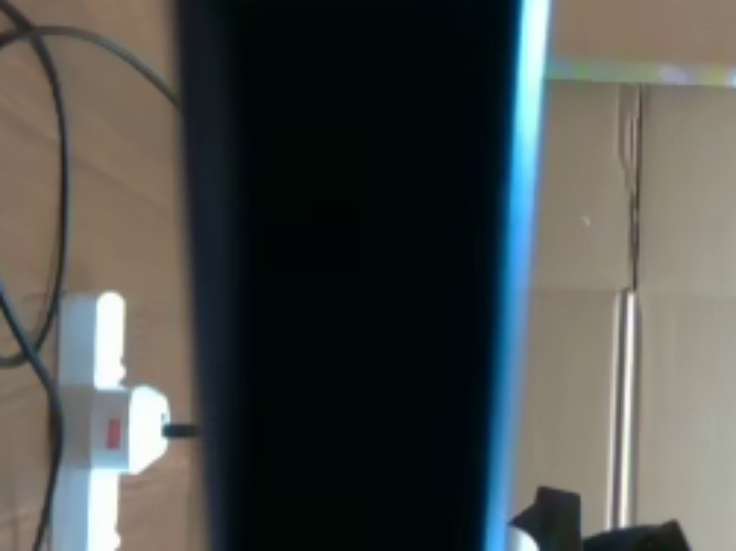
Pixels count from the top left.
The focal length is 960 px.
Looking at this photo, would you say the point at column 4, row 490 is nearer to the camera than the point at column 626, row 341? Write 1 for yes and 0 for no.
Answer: 1
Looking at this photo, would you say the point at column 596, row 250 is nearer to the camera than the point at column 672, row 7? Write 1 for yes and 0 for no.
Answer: 0
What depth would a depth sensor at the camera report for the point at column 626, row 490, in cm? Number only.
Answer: 96.0
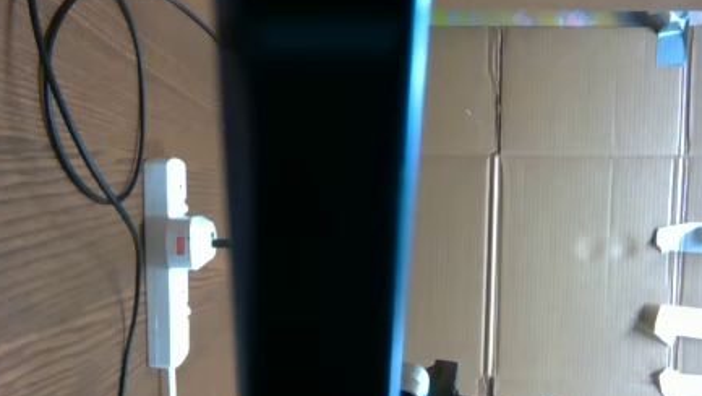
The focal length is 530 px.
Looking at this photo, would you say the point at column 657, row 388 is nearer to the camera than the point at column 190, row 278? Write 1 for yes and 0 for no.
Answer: 0
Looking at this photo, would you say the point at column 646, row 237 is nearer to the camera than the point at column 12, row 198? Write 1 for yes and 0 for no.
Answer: 0
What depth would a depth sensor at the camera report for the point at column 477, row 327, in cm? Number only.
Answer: 91.8
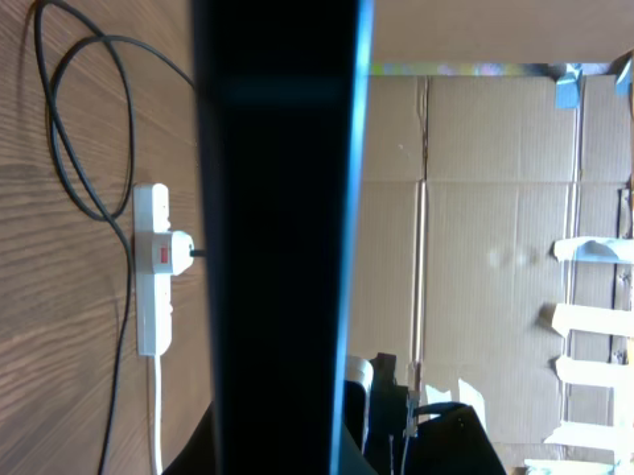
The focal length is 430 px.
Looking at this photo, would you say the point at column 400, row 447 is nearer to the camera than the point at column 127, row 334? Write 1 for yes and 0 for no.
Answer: 1
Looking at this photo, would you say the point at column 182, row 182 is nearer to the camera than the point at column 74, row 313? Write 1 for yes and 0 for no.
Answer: 0
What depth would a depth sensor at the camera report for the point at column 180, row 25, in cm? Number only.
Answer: 64.3
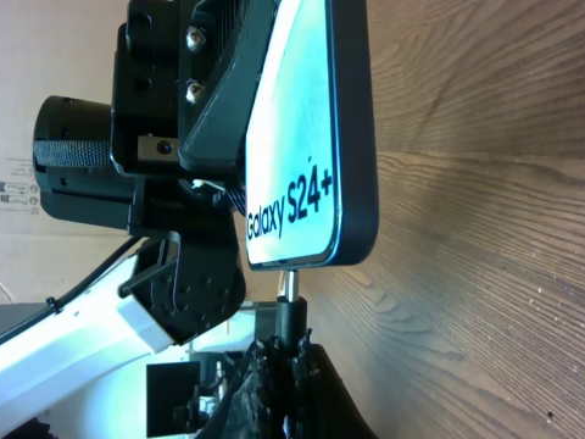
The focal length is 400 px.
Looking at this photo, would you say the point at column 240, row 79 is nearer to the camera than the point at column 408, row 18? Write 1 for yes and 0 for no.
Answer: 1
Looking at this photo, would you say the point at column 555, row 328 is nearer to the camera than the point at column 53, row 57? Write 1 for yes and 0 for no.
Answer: 1
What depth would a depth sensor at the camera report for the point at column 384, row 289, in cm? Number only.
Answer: 46.0
